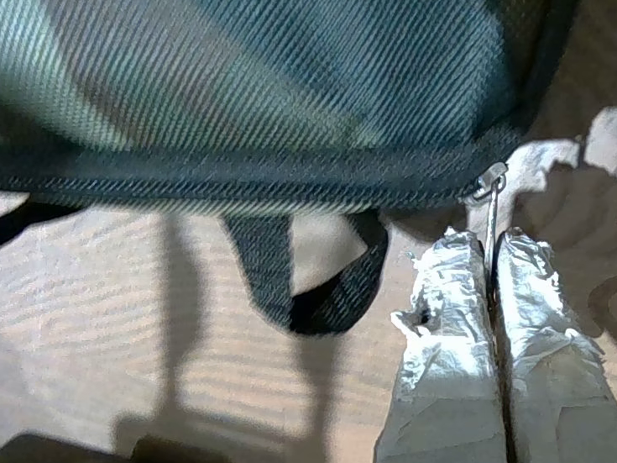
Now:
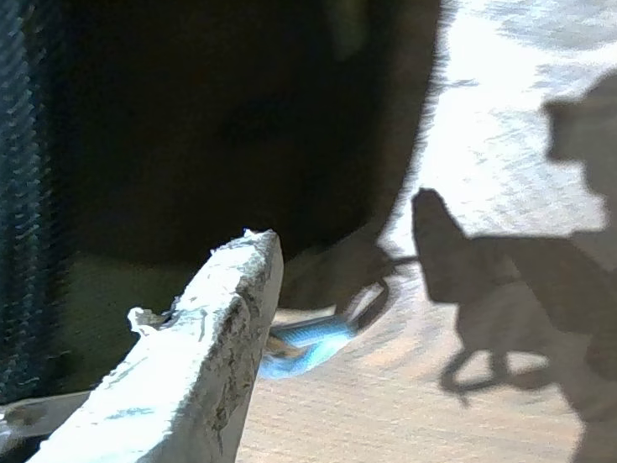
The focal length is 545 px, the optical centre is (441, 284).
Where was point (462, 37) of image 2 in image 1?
out of view
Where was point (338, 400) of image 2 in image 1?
hidden
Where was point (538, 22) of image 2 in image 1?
out of view
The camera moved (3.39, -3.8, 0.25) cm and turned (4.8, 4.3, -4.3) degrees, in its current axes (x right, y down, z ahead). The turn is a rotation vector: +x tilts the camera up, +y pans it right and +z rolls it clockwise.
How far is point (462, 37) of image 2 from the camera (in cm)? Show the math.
Same point in image 1: out of view, so can't triangulate
Estimated depth: about 24.3 cm
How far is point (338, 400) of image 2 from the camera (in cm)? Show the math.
Same point in image 1: hidden, so can't triangulate
Estimated depth: about 30.1 cm
